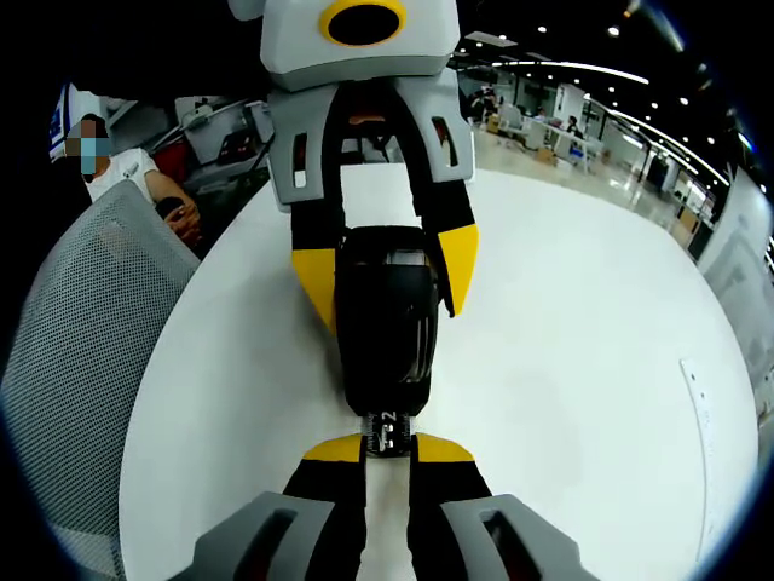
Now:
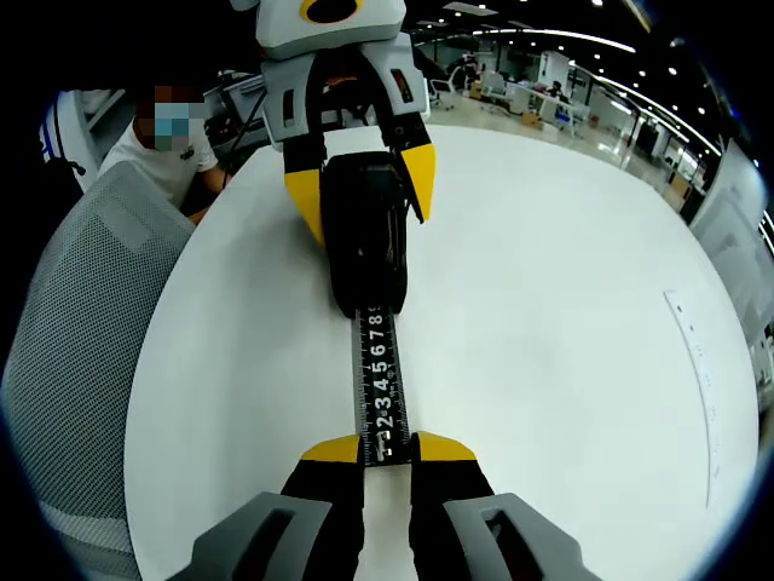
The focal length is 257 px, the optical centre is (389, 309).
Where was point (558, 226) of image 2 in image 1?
[581, 294]
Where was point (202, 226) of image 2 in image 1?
[207, 263]
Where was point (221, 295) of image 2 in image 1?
[223, 353]
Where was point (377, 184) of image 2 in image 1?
[406, 282]
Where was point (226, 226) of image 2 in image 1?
[233, 268]
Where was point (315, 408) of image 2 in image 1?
hidden
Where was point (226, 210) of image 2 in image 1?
[234, 246]
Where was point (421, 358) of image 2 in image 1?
hidden
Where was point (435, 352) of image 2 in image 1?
hidden
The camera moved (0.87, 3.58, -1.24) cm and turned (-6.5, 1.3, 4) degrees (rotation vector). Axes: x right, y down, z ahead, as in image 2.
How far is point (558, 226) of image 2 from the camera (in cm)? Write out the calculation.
Same point in image 1: (581, 294)
Lens distortion: too large to triangulate
Estimated depth ~ 22.4 cm
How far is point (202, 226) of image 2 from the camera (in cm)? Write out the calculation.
Same point in image 1: (207, 263)
Lens distortion: too large to triangulate
Estimated depth ~ 24.8 cm
